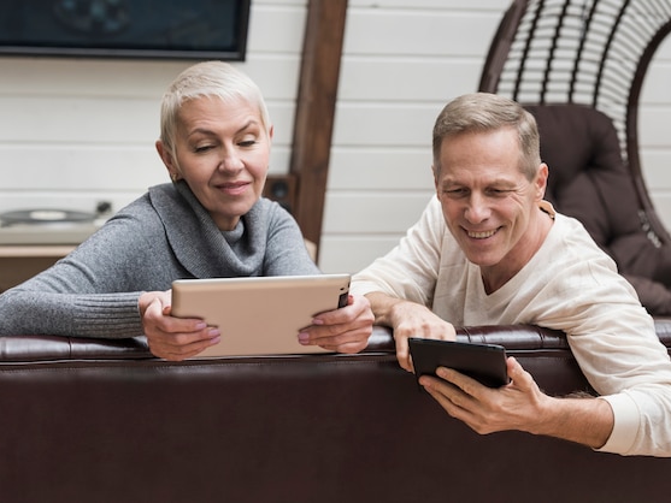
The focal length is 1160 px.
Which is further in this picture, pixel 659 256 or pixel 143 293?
pixel 659 256

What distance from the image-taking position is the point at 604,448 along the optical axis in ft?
6.55

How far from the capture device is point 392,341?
6.53ft

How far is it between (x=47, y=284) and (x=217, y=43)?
2.21 m

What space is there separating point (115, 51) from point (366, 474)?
2372 mm

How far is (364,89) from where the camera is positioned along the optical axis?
4289 mm

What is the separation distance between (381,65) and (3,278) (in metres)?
1.56

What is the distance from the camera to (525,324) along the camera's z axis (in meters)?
2.12

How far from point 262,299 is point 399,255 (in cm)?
71

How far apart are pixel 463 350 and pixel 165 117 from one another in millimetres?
815

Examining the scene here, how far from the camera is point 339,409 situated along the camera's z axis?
6.50 ft

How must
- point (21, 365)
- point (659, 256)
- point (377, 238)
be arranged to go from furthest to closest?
point (377, 238)
point (659, 256)
point (21, 365)

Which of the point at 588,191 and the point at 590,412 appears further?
the point at 588,191

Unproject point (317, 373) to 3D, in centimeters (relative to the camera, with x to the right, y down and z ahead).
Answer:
(-3, 21, 195)

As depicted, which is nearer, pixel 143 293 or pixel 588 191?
pixel 143 293

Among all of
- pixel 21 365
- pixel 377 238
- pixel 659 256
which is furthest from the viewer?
pixel 377 238

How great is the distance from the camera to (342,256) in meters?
4.51

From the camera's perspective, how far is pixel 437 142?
2.17 m

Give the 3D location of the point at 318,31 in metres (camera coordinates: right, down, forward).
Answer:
(-0.06, -0.77, 4.05)

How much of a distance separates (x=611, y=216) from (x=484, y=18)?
92cm

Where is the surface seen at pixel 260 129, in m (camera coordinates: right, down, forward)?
(-0.15, -0.24, 2.29)

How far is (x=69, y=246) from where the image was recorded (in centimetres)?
391

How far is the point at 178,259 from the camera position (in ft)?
7.37
